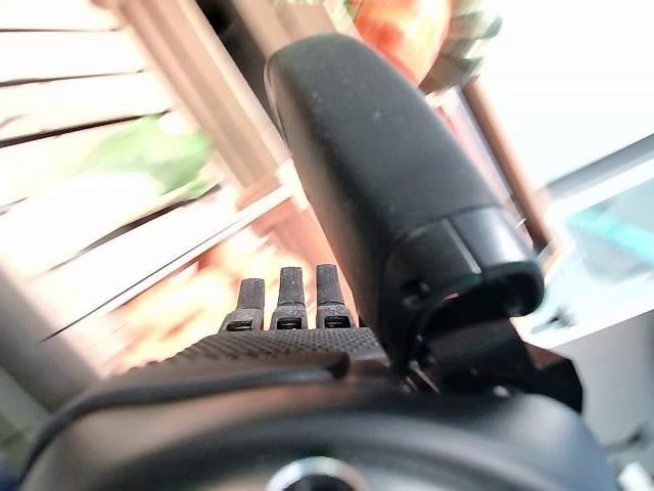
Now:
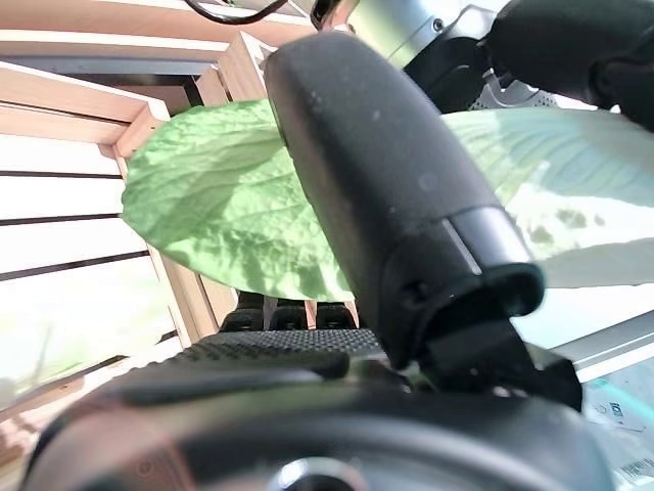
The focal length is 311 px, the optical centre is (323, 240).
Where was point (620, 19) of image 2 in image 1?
out of view
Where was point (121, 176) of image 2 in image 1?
[119, 25]
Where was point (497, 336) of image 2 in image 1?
on the gripper
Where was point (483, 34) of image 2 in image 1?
out of view
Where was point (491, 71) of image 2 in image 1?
out of view
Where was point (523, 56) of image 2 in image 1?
out of view
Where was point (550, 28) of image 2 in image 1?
out of view
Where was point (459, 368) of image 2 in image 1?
on the gripper
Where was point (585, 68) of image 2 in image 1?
out of view
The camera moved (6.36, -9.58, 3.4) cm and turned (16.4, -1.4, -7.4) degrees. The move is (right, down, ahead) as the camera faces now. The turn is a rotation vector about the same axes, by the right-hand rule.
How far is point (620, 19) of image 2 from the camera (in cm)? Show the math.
Same point in image 1: out of view, so can't triangulate
Depth ~ 11.1 cm
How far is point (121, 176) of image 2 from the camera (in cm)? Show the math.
Same point in image 1: (119, 25)
Lens distortion: small
Corrected for the turn = (119, 25) rotated by (-16.4, 1.4, 7.4) degrees = (177, 120)
Shift in x = 177 - 121 = 56 px
Pixels from centre = 177 - 323 = -146 px
Depth = (focal length * move right - pixels from centre * move ahead) / shift = (311 * 6.36 - (-146) * 3.4) / 56 = (1977.96 - (-496.4)) / 56 = 2474.36 / 56 = 44.2 cm
